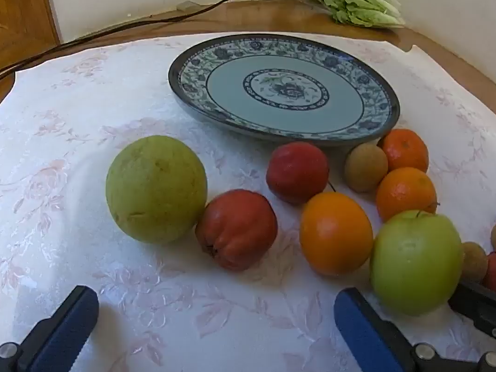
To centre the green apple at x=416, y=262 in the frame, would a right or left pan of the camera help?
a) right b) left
a
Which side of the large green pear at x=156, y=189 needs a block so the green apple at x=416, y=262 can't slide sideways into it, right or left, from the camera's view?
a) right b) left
a
